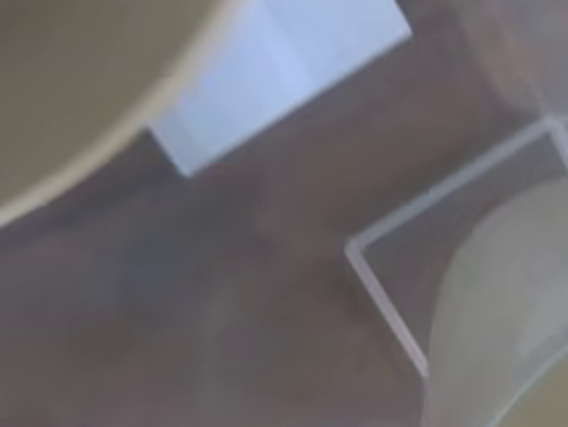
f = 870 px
Q: Calculate the distance from the surface at (9, 30) to the surface at (244, 44).
A: approximately 58mm
Q: Check whether the distance from the camera to the surface at (305, 174) is below 570mm. Yes or no?
A: yes
Q: Camera distance of the surface at (94, 126)?
A: approximately 166mm
Q: From the camera, how far is the surface at (1, 305)?
A: approximately 239mm
Q: Find the distance between the surface at (9, 30) and the camera.
A: approximately 196mm
Q: Estimate depth: the surface at (388, 374).
A: approximately 253mm
Q: Estimate the camera's range to the surface at (244, 44).
A: approximately 228mm
